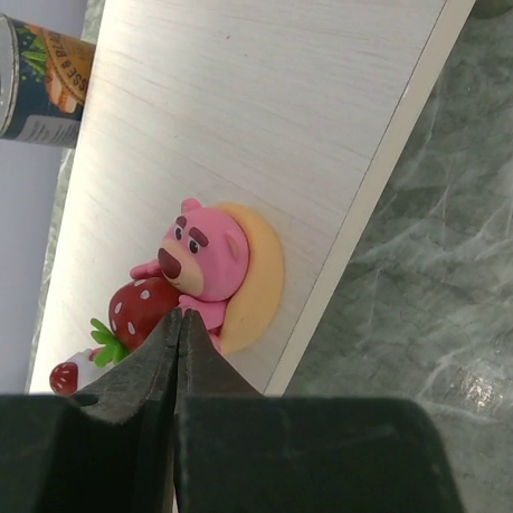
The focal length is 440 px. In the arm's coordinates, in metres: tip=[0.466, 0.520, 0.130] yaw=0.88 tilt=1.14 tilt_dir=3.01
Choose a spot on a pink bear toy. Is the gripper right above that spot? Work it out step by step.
Pink bear toy: at (203, 254)
Spot straight below the gripper: (227, 315)
Offset right in the picture ≈ 0.004 m
Offset up in the picture ≈ 0.022 m
Picture right, in the arm's axes = (cos(yaw), sin(yaw)) = (cos(0.88), sin(0.88)) = (0.637, 0.771)
Picture up, in the arm's axes = (-sin(yaw), cos(yaw)) = (-0.771, 0.637)
Move = offset right × picture right + offset up × picture up = 0.004 × (0.637, 0.771) + 0.022 × (-0.771, 0.637) = (-0.014, 0.017) m
Target = tip + move = (0.466, 0.520) + (-0.014, 0.017) = (0.452, 0.537) m
Length of the move = √((-0.014)² + 0.017²) = 0.022 m
Lined up (within 0.02 m)? 0.022 ≥ 0.02, so no
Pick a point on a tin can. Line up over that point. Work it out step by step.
Tin can: at (31, 67)
Spot straight below the gripper: (227, 315)
Offset right in the picture ≈ -0.141 m
Offset up in the picture ≈ 0.136 m
Picture right, in the arm's axes = (cos(yaw), sin(yaw)) = (cos(0.88), sin(0.88)) = (0.637, 0.771)
Picture up, in the arm's axes = (-sin(yaw), cos(yaw)) = (-0.771, 0.637)
Move = offset right × picture right + offset up × picture up = -0.141 × (0.637, 0.771) + 0.136 × (-0.771, 0.637) = (-0.195, -0.022) m
Target = tip + move = (0.466, 0.520) + (-0.195, -0.022) = (0.271, 0.498) m
Length of the move = √((-0.195)² + (-0.022)²) = 0.196 m
Lined up before moving (within 0.02 m)? 0.196 ≥ 0.02, so no
